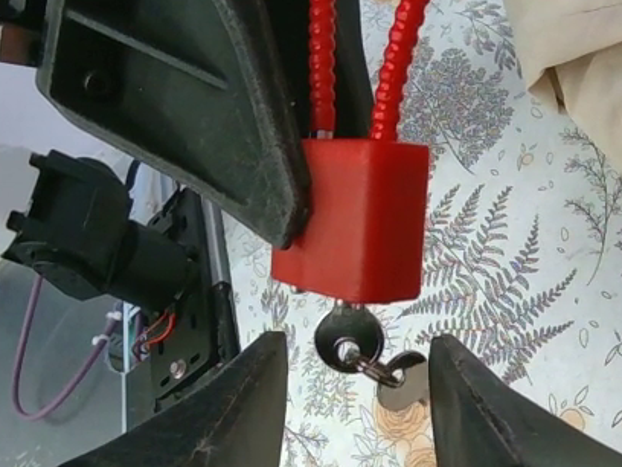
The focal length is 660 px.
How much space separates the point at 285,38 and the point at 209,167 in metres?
0.04

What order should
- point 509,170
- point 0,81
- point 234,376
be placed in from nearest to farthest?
point 234,376 < point 509,170 < point 0,81

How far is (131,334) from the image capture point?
1.935 ft

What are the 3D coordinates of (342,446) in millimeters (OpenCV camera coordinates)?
(19, 125, 381)

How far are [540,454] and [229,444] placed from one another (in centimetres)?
3.9

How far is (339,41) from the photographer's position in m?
0.15

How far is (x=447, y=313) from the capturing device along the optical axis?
1.216 feet

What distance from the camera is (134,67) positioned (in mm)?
168

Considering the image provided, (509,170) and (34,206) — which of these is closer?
(509,170)

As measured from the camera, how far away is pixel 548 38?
1.098 ft

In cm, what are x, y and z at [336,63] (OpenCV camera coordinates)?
(0.6, -3.8, 15.1)

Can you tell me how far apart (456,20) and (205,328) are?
0.29 metres

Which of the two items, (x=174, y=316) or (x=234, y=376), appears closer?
(x=234, y=376)

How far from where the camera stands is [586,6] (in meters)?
0.33

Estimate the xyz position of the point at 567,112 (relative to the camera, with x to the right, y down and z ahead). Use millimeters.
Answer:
(146, -68, 366)

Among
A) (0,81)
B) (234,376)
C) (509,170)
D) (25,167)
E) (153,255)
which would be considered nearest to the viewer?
(234,376)

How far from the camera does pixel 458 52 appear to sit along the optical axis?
46.2 centimetres

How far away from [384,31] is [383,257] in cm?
44.7

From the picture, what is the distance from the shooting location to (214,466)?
77 mm

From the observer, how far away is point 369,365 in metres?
0.14

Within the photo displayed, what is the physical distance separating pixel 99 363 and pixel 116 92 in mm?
486

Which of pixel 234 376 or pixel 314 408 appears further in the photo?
pixel 314 408
